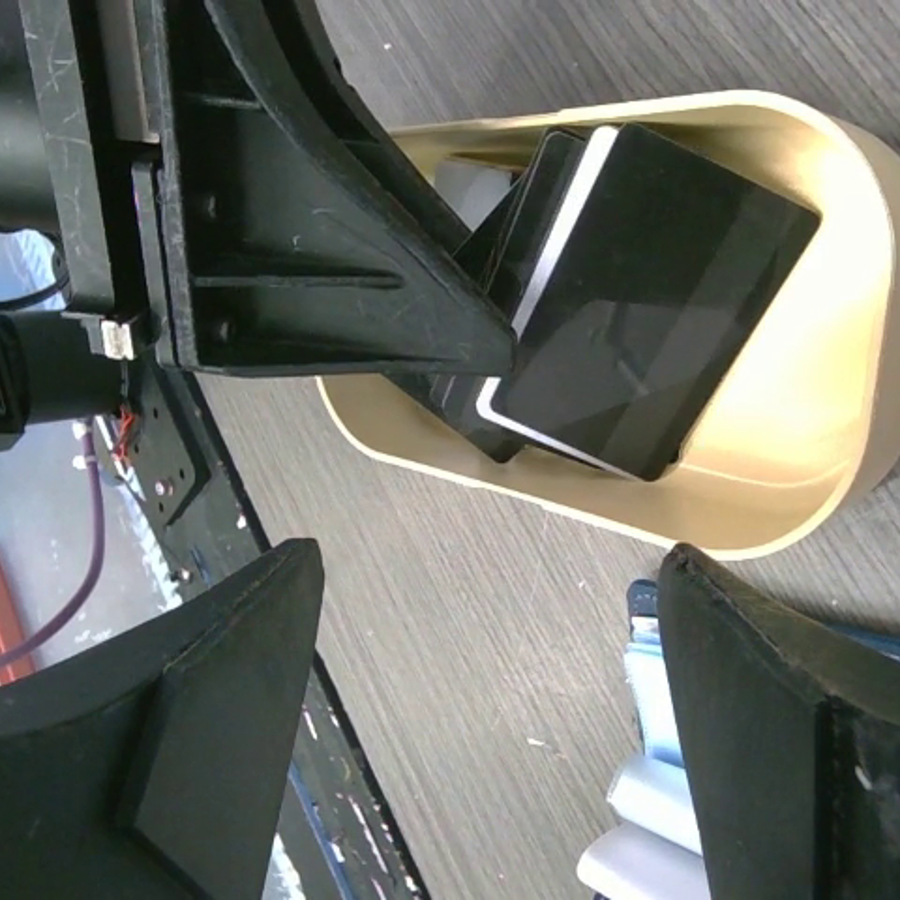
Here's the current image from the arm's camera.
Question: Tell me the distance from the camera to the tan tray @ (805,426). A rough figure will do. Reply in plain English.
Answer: The depth at the tan tray is 8 inches.

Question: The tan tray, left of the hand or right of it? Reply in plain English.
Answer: Relative to the gripper, the tan tray is on the right.

